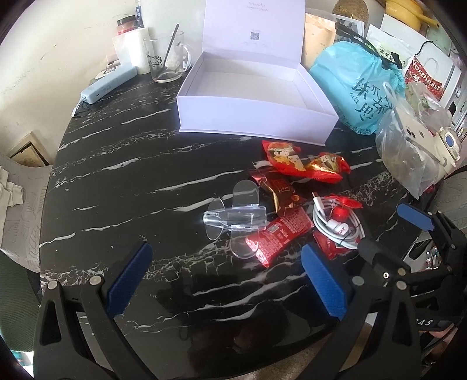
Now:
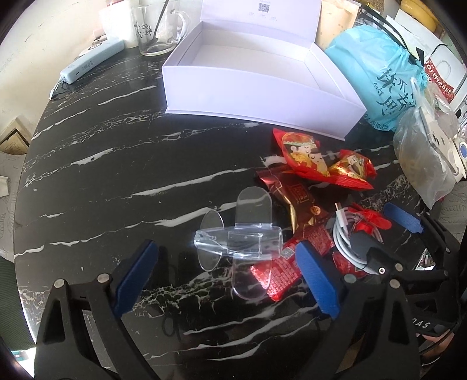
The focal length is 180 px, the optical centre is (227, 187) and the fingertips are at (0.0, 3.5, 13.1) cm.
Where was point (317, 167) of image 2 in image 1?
[294, 165]
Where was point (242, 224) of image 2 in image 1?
[237, 205]
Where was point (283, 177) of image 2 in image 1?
[269, 174]
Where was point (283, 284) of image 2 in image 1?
[271, 252]
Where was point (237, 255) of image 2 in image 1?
[234, 227]
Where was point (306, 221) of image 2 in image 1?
[287, 205]
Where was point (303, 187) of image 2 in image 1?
[284, 181]
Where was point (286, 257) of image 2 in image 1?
[272, 231]
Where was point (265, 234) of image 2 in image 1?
[255, 213]
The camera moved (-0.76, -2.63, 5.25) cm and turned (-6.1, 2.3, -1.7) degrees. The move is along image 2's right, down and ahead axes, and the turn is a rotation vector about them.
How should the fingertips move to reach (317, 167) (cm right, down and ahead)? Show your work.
In image 1: (294, 165)
Lens distortion: too large to triangulate
Estimated depth: about 14.0 cm
Right of the camera: about 7.7 cm
Down from the camera: about -1.8 cm
From the fingertips = (right, down, depth) - fingertips = (7.7, -1.8, 14.0) - (0.0, 3.5, 13.1) = (7.7, -5.3, 0.9) cm
If I closed now, would that point be between the fingertips? no
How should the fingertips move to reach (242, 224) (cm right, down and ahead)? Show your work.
In image 1: (237, 205)
Lens distortion: small
With the camera's turn undone = (237, 205) rotated by (6.1, -2.3, 1.7) degrees = (229, 186)
Parallax in y = 186 - 224 = -38 px
Pixels from centre = 186 - 187 = -1 px
Depth = (focal length * move down - pixels from centre * move ahead) / parallax = (180 * (-2.63) - (-1) * 5.25) / (-38) = (-473.4 - (-5.25)) / (-38) = -468.15 / (-38) = 12.3 cm
Right of the camera = (x - centre x) * depth / focal length = (242 - 227) * 12.3 / 180 = 1.0 cm
Down from the camera = (y - centre y) * depth / focal length = (224 - 187) * 12.3 / 180 = 2.5 cm
From the fingertips = (right, down, depth) - fingertips = (1.0, 2.5, 12.3) - (0.0, 3.5, 13.1) = (1.0, -1.0, -0.8) cm
If I closed now, would that point be between the fingertips? maybe
